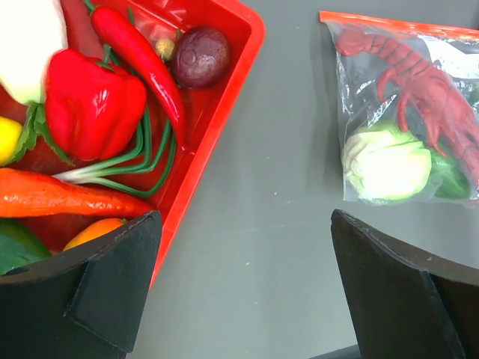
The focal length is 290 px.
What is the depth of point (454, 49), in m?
0.364
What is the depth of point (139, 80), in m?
0.282
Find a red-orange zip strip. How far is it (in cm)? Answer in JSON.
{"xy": [401, 26], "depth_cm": 40.3}
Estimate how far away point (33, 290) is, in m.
0.062
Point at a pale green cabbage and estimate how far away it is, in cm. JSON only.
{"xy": [386, 162], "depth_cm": 31.7}
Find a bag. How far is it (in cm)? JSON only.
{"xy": [408, 75], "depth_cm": 33.5}
